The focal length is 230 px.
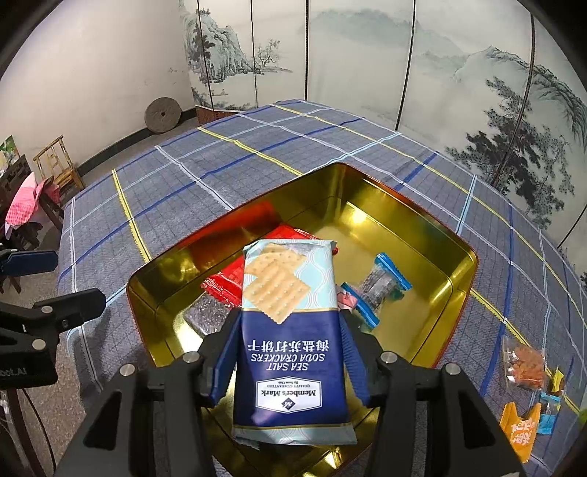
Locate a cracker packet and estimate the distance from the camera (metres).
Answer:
(289, 330), 0.106 metres

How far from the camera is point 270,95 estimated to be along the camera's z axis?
1.180m

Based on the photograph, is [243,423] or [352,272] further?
[352,272]

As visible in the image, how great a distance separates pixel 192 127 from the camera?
2200mm

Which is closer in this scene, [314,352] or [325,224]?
[314,352]

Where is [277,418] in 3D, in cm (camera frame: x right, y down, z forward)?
(-0.5, 7.0, 7.8)

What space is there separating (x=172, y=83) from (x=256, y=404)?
3.175 metres

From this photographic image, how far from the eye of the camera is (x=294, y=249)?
0.135m

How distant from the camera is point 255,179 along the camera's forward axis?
0.948 ft

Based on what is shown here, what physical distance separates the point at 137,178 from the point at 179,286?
0.892 feet

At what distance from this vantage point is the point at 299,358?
9.7cm

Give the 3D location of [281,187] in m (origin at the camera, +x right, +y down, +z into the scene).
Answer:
(-0.007, -0.059, 0.194)

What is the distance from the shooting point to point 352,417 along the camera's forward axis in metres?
0.122

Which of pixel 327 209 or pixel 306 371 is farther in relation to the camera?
pixel 327 209

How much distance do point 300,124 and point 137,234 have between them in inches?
15.25

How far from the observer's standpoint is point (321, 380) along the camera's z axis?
89 mm

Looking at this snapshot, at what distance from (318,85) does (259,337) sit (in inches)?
47.68

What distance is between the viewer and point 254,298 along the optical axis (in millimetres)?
116
